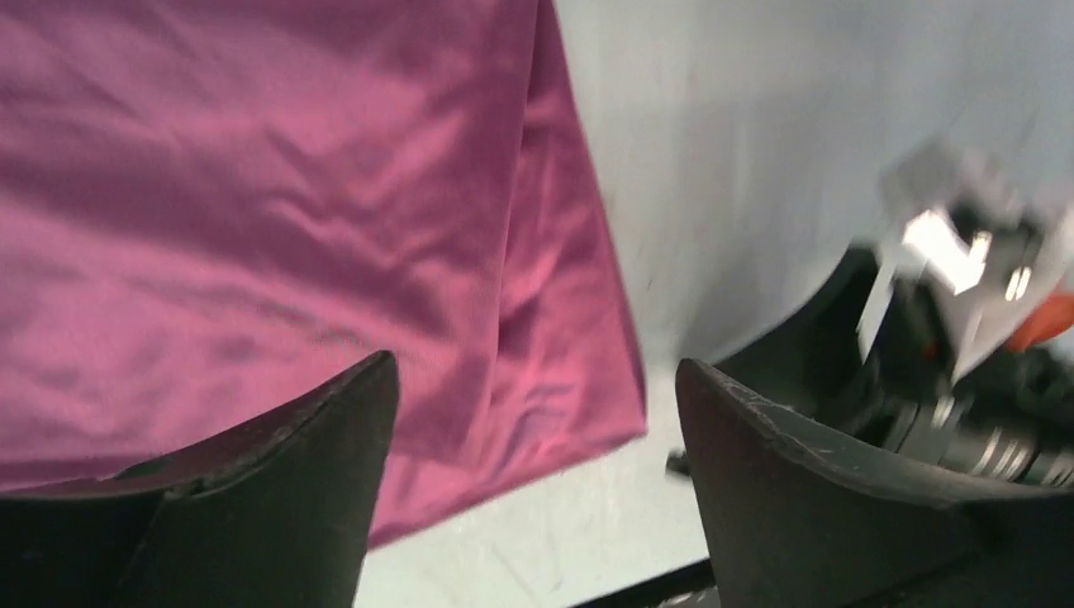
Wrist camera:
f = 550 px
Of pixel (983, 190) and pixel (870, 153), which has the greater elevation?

pixel (983, 190)

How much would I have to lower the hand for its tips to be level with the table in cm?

roughly 11.8 centimetres

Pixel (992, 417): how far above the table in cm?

roughly 12.8 centimetres

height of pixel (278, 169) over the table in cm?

roughly 0.0 centimetres

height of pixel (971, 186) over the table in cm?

roughly 11.8 centimetres

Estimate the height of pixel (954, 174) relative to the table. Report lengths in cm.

roughly 11.1 centimetres

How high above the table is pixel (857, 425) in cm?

roughly 11.8 centimetres

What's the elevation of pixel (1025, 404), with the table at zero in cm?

roughly 13.0 centimetres

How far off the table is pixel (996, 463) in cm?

roughly 13.3 centimetres

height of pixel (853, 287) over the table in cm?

roughly 6.5 centimetres

